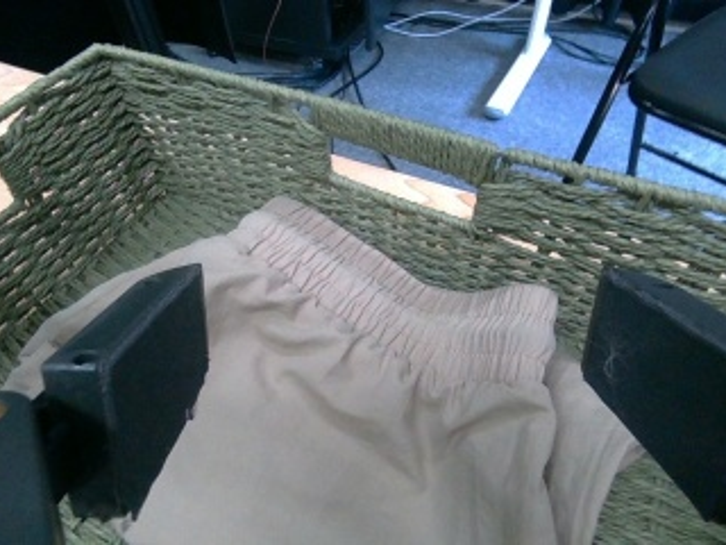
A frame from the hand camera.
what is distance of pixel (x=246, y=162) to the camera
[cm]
About 28.8 centimeters from the camera.

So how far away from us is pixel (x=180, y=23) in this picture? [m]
Close to 1.695 meters.

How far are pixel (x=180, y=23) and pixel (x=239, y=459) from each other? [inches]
Close to 73.1 inches.

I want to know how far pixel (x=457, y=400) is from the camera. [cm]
20.9 centimeters.

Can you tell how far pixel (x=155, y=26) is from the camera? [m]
Roughly 1.413 meters from the viewpoint.

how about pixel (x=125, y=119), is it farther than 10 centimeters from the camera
yes

